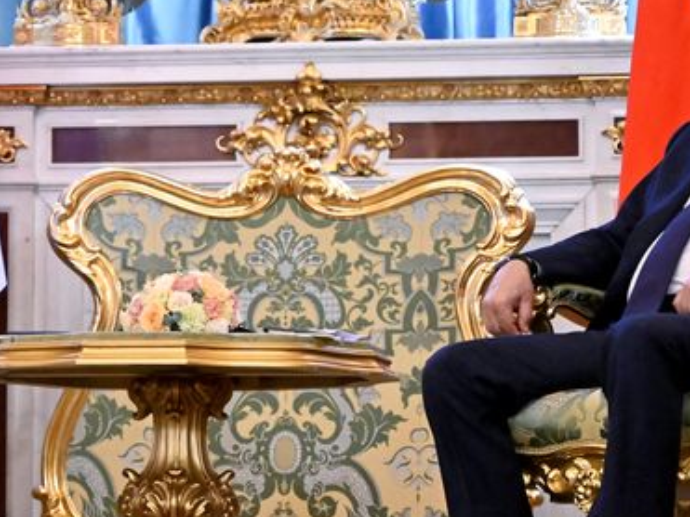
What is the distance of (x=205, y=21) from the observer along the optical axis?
10.5 meters

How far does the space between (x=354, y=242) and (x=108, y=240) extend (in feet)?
1.62

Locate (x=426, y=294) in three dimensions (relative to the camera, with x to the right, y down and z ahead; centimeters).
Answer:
(16, 7, 865)

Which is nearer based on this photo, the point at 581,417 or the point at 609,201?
the point at 581,417

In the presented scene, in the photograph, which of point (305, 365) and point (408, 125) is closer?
point (305, 365)

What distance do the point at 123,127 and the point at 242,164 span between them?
31 centimetres

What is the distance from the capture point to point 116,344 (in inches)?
272

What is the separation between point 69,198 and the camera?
857 cm

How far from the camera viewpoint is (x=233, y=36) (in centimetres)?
981

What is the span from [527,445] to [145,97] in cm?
282

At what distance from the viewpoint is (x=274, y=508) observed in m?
8.69

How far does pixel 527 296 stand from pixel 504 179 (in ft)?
3.92

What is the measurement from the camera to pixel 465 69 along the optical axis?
373 inches

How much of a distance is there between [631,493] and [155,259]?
2355 millimetres

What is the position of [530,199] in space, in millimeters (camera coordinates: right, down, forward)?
(406, -128, 9404)

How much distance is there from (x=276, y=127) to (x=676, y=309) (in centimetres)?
198

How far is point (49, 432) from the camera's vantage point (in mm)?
8618

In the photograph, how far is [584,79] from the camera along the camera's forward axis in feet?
30.8

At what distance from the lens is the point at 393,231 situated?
340 inches

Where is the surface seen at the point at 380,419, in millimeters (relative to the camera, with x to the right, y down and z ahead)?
(71, 323, 8647)

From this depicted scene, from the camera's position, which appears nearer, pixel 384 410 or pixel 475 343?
pixel 475 343
